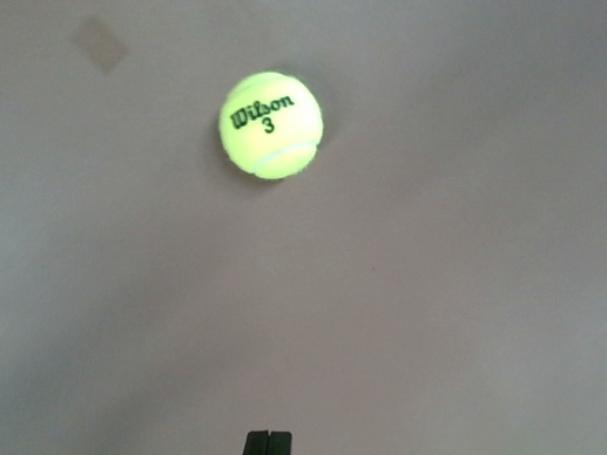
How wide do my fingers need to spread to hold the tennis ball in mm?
About 67 millimeters.

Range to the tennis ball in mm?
I'd say 283 millimeters.

